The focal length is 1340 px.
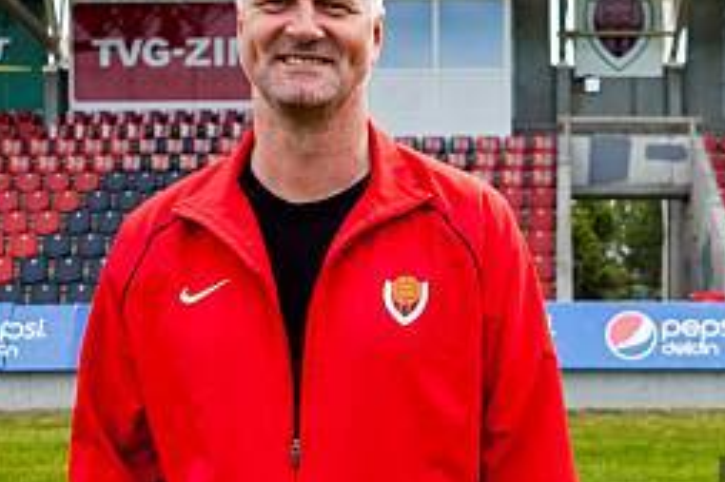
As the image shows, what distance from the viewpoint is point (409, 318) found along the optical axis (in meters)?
2.01

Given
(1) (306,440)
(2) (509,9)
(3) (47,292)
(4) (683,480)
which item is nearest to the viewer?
(1) (306,440)

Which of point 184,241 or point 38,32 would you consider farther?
point 38,32

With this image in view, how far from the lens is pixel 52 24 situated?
28.0m

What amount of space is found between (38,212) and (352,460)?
22.9 metres

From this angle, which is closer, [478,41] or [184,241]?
[184,241]

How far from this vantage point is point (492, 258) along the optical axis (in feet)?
6.88

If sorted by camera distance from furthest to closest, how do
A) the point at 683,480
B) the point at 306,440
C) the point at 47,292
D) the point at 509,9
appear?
the point at 509,9 → the point at 47,292 → the point at 683,480 → the point at 306,440

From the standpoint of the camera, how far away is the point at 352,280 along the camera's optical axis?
2019 millimetres

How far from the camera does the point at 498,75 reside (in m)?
26.3

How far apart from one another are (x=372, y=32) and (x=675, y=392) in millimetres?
14327

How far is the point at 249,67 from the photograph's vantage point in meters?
2.07

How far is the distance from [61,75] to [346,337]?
2725cm

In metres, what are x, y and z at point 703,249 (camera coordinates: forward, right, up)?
(23.42, 6.08, -0.13)

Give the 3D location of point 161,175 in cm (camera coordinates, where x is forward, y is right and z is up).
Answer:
(2548, -362, 117)

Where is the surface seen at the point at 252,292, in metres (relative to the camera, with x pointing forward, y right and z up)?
(2.05, -0.16, -0.08)

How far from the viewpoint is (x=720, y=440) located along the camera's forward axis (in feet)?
42.0

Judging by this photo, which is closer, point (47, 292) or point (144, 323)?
point (144, 323)

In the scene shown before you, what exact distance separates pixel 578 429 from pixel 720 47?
48.7 feet

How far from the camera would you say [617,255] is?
61.9 metres

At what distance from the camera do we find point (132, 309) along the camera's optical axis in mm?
2144

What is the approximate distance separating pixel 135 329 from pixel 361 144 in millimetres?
452

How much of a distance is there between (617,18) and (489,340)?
2498cm
